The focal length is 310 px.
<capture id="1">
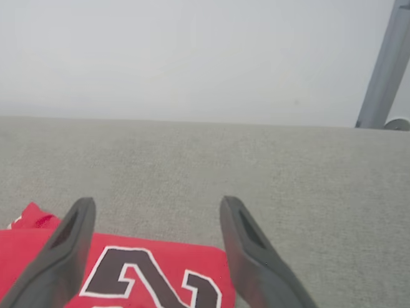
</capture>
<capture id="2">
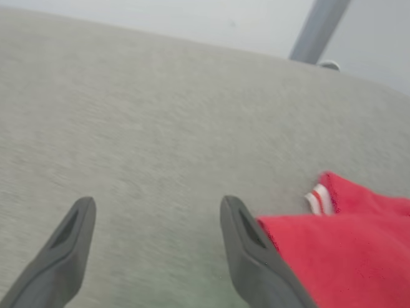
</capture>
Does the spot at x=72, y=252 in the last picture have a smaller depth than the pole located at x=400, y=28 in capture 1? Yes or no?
yes

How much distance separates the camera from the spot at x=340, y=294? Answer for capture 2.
about 162 millimeters

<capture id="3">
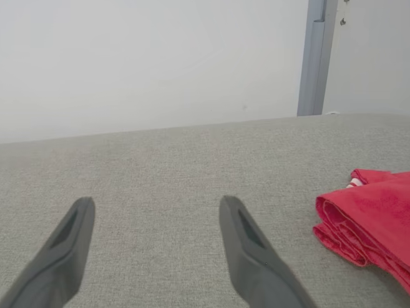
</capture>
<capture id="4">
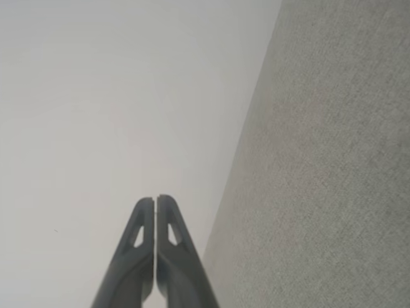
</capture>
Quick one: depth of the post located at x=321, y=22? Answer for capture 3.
about 589 millimeters

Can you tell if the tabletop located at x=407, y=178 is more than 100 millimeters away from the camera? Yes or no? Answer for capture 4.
yes

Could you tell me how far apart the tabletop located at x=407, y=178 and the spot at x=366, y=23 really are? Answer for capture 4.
about 103 millimeters

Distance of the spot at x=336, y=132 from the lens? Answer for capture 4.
about 233 millimeters

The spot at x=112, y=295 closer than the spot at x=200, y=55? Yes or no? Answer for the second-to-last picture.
yes

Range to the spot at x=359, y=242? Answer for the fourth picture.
about 205 millimeters

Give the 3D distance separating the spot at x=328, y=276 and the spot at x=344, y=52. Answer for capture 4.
about 158 millimeters

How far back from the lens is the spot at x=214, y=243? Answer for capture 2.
about 191 millimeters

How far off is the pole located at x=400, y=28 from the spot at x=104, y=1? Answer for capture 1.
about 463 millimeters

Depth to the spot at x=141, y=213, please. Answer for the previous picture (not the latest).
about 284 millimeters

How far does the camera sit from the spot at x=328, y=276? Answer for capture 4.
about 229 millimeters

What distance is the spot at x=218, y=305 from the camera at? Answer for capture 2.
about 168 millimeters

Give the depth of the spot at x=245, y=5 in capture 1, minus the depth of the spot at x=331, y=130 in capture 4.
253 millimeters

